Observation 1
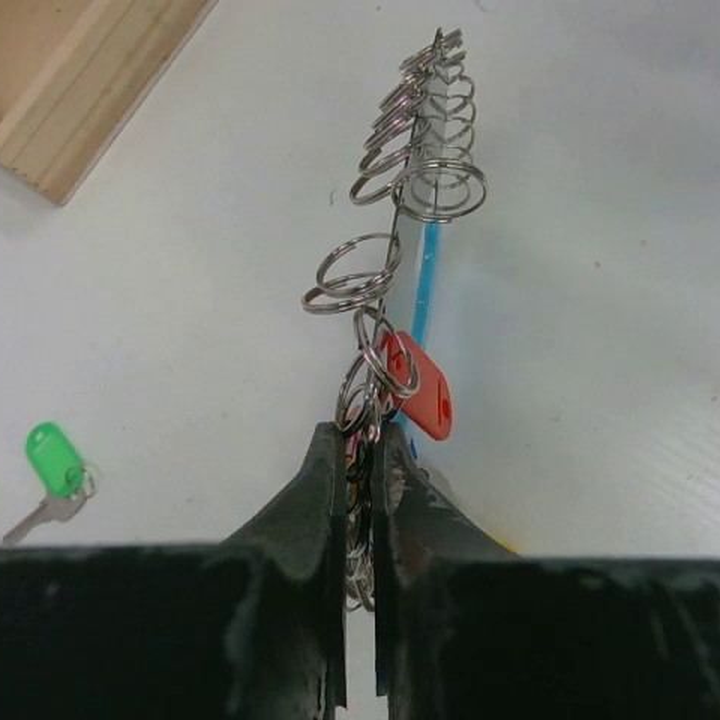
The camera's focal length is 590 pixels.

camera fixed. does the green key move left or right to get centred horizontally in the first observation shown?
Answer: right
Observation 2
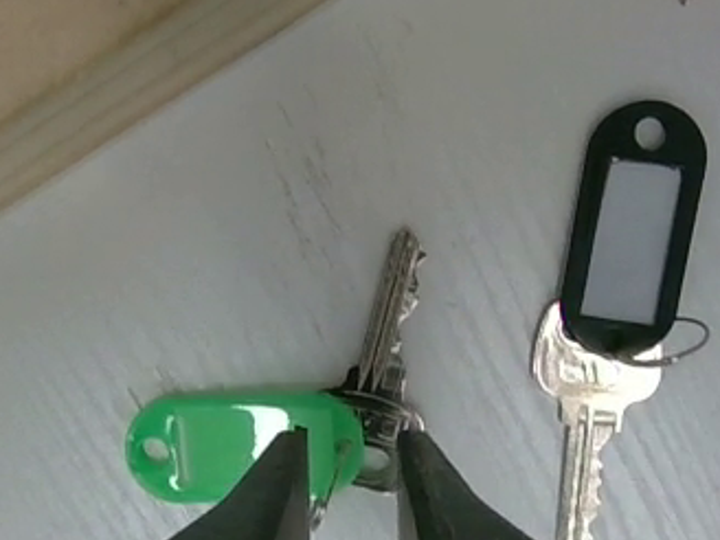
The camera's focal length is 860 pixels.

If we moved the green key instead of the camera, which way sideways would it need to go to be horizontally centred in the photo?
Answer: right
